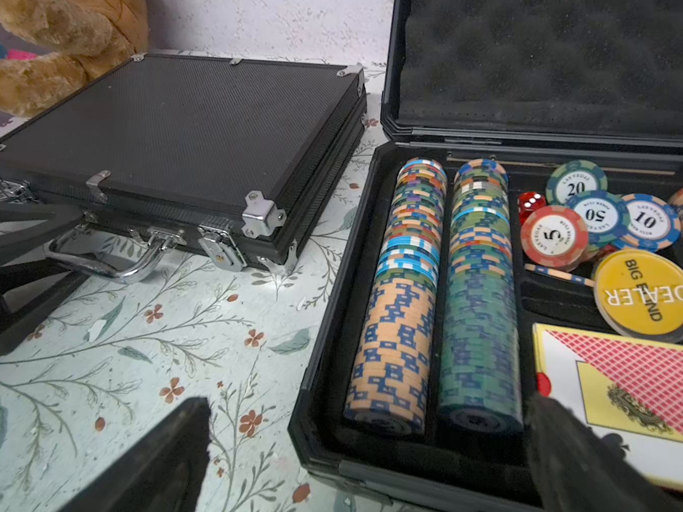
Prompt: Sideways distance, fingertips to the chips at [394, 295] in inches?
Response: Right 0.5 in.

Prompt: Would the chips at [394, 295] remain out ahead of the end effector after it moves 1.7 in forward?
A. No B. Yes
Response: B. Yes

